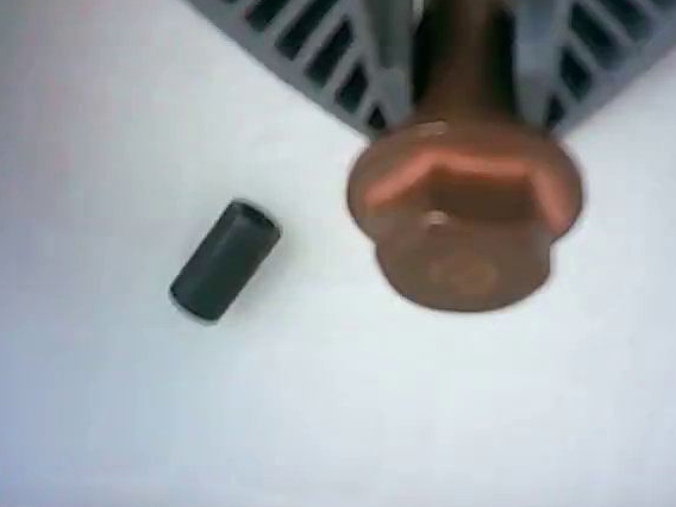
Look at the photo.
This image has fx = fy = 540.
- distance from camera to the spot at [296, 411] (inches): 13
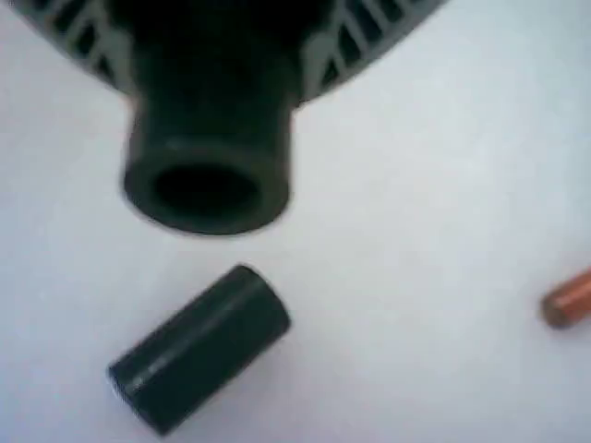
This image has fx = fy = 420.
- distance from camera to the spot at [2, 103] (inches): 9
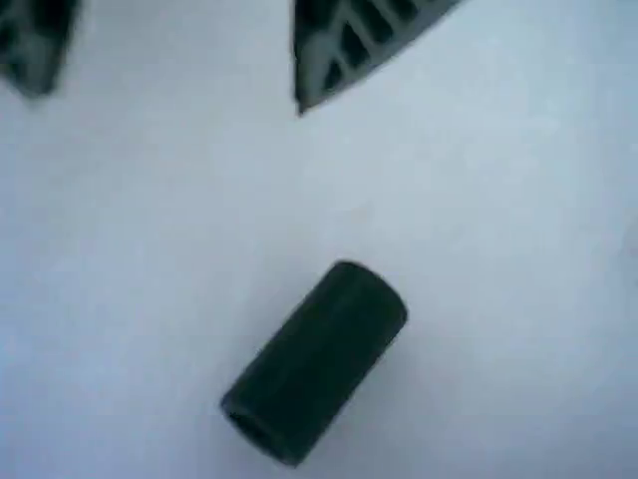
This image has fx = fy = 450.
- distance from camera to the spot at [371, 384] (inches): 9
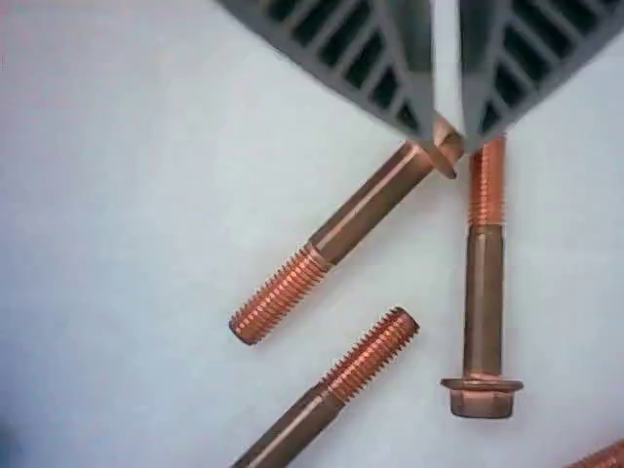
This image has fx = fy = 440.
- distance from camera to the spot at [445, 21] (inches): 8
